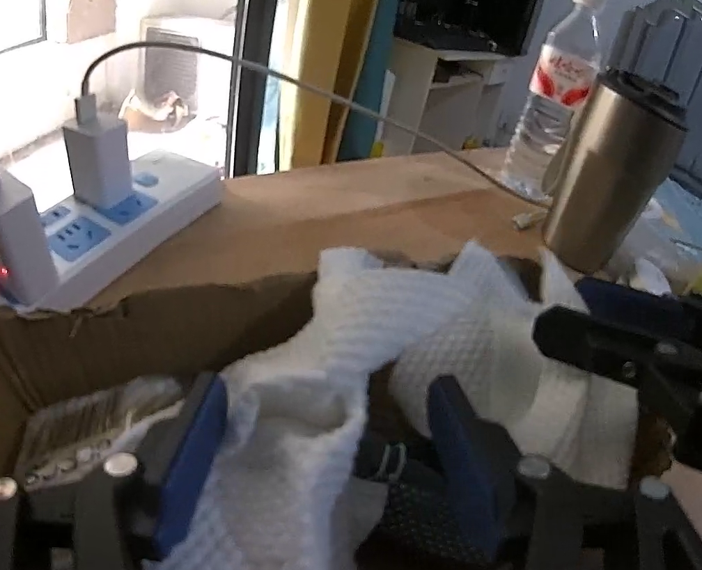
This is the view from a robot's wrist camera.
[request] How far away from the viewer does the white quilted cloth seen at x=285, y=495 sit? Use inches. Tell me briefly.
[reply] The white quilted cloth seen at x=285, y=495 sits about 3.4 inches away.
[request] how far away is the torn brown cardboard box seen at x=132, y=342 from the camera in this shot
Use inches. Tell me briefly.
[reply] About 5.7 inches.
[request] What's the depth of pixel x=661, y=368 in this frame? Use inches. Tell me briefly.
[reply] Estimated at 3.9 inches.
